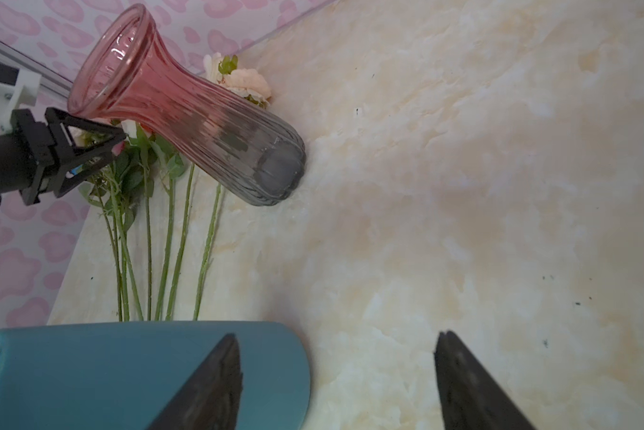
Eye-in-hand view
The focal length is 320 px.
To hold on to the blue vase seen at x=80, y=386 with a single half-width crop, which side should I cut away, left or right?
right
In a right-to-left scan of the image, is the tall stem seen at x=175, y=279 met after or before the midpoint?
after
If they were exactly equal in size, which would fill more of the frame: the tall stem seen at x=175, y=279 or the blue vase seen at x=80, y=386?
the blue vase
A laser rangefinder at the camera fires one pulse that strikes both the blue vase seen at x=80, y=386 and the tall stem seen at x=175, y=279. Does the reflection off the blue vase seen at x=80, y=386 come back earlier?
yes
